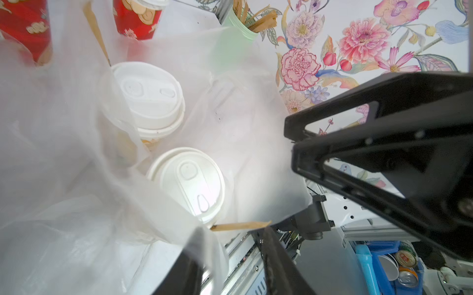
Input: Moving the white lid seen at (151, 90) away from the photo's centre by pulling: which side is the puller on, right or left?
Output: Left
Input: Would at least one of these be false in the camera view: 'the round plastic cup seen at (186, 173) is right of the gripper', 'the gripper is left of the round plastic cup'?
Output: Yes
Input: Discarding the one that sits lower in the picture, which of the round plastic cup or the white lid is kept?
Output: The white lid
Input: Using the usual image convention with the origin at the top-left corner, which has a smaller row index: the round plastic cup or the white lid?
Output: The white lid
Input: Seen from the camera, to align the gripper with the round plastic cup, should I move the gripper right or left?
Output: Left
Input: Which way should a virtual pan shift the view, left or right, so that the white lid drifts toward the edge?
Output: Right
